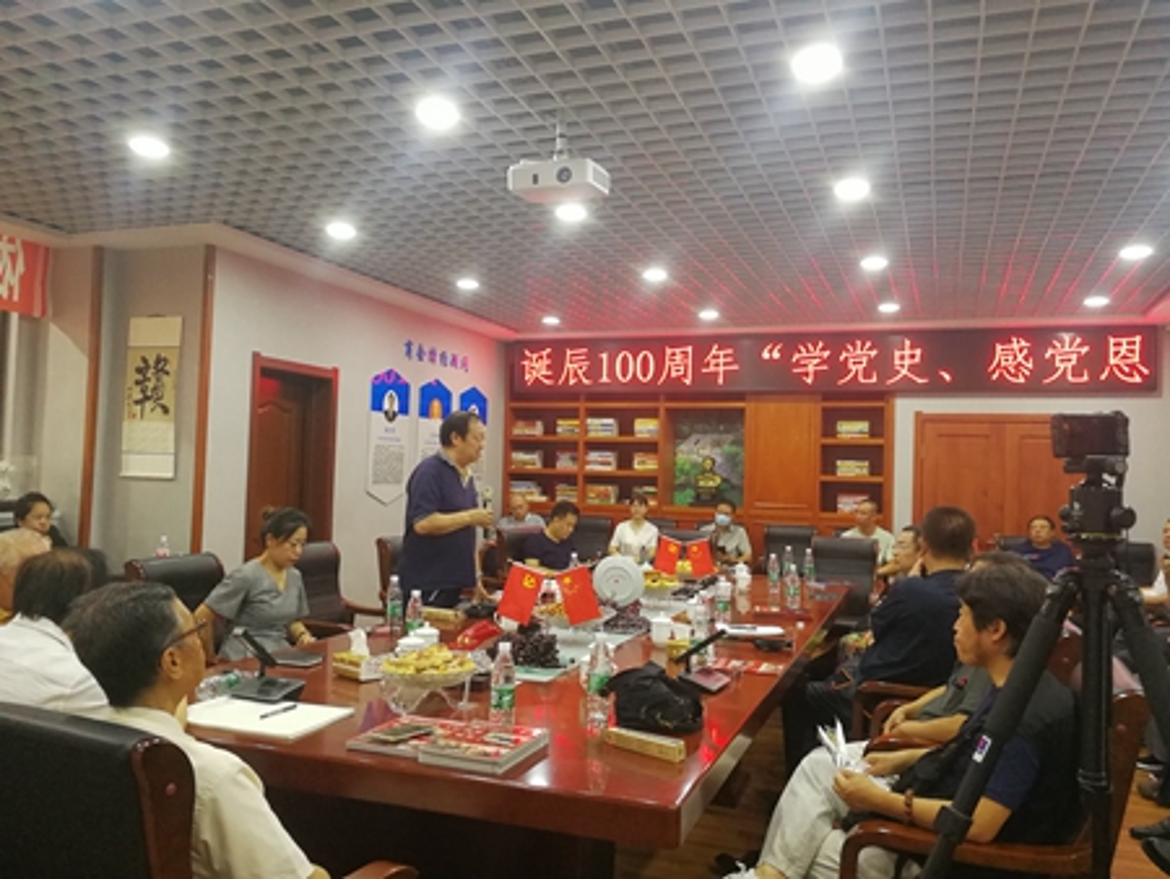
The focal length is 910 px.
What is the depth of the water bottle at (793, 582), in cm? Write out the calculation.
Edge pixels: (791, 546), (791, 610)
Actual size ≈ 33.4 cm
Apparent size = 610 - 546 = 64 px
Depth = focal length · actual size / apparent size = 910 · 33.4 / 64 = 474.9 cm
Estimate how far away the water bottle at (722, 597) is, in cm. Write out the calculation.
Edge pixels: (722, 575), (723, 624)
Actual size ≈ 21.9 cm
Apparent size = √((723 - 722)² + (624 - 575)²) = 49 px
Depth = focal length · actual size / apparent size = 910 · 21.9 / 49 = 406.7 cm
